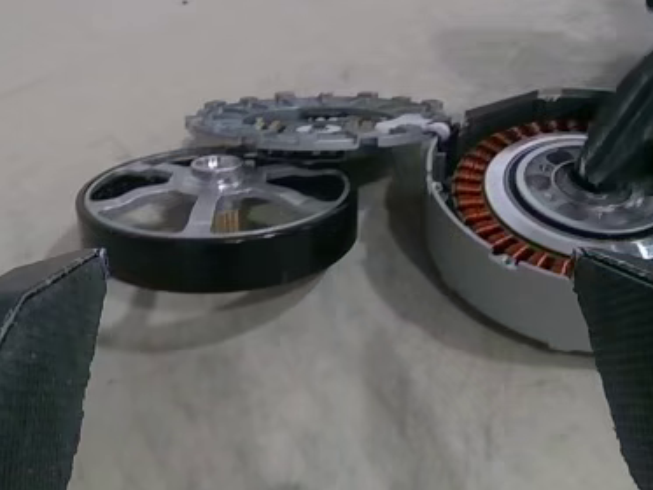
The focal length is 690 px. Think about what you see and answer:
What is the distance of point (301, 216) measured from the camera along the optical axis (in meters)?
0.159

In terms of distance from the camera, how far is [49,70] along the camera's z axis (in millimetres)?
280

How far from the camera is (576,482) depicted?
13.5 centimetres

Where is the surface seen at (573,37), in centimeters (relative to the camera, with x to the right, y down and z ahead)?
(10.1, -8.5, 27.9)

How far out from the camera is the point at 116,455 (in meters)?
0.142

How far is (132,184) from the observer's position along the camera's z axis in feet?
0.576

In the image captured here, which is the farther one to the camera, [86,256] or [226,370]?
[226,370]

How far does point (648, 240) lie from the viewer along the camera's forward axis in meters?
0.155

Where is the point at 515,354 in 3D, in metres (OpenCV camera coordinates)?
(0.043, 0.025, 0.158)

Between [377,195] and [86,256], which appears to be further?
[377,195]

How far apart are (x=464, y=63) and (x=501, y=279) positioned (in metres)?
0.141

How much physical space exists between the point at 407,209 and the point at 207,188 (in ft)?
0.199

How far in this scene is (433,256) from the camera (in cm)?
17.4

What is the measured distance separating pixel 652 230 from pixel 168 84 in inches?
7.26

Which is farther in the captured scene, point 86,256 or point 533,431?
point 533,431

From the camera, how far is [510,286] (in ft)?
0.490

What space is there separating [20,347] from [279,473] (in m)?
0.079
